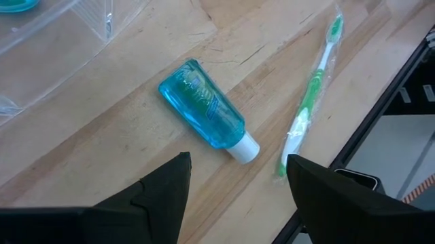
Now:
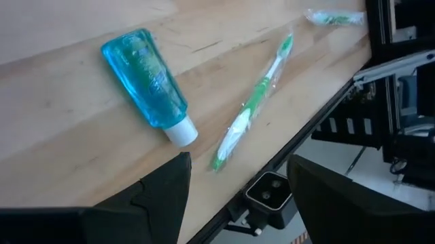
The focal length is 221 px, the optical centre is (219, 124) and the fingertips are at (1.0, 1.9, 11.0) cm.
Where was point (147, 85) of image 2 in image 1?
[205, 112]
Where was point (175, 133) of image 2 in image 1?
[238, 151]
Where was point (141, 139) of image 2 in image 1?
[207, 162]
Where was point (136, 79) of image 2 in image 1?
[193, 109]
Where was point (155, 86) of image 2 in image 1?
[212, 111]
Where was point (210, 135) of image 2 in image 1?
[270, 143]
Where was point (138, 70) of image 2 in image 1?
[194, 100]
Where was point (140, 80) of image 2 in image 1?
[197, 108]
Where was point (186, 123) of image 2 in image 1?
[247, 138]
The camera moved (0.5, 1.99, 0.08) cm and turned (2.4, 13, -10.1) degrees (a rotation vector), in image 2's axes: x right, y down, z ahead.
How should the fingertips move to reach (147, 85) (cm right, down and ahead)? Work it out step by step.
Match in image 1: (205, 112)
Lens distortion: small
With the camera's turn undone = (205, 112) rotated by (-2.4, -13, 10.1) degrees = (155, 114)
Shift in y = 114 - 85 = 29 px
Pixels from centre = 114 - 124 = -10 px
Depth = (focal length * move down - pixels from centre * move ahead) / shift = (221 * 1.99 - (-10) * 0.08) / 29 = (439.79 - (-0.8)) / 29 = 440.59 / 29 = 15.2 cm
Right of the camera = (x - centre x) * depth / focal length = (147 - 219) * 15.2 / 221 = -5.0 cm
Down from the camera = (y - centre y) * depth / focal length = (85 - 124) * 15.2 / 221 = -2.7 cm
Offset = (right, down, depth) - fingertips = (-5.0, -2.7, 15.2) - (1.0, 1.9, 11.0) = (-6.0, -4.6, 4.2) cm
Between the fingers? no
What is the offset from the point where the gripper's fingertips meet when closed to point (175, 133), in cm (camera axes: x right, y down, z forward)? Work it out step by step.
Match in image 1: (238, 151)
Lens distortion: small
With the camera's turn undone = (238, 151) rotated by (-2.4, -13, 10.1) degrees = (182, 159)
Shift in y = 159 - 133 = 26 px
Pixels from centre = 159 - 124 = 35 px
Depth = (focal length * move down - pixels from centre * move ahead) / shift = (221 * 1.99 - 35 * 0.08) / 26 = (439.79 - 2.8) / 26 = 436.99 / 26 = 16.8 cm
Right of the camera = (x - centre x) * depth / focal length = (175 - 219) * 16.8 / 221 = -3.3 cm
Down from the camera = (y - centre y) * depth / focal length = (133 - 124) * 16.8 / 221 = 0.7 cm
Offset = (right, down, depth) - fingertips = (-3.3, 0.7, 16.8) - (1.0, 1.9, 11.0) = (-4.3, -1.2, 5.8) cm
Between the fingers? no
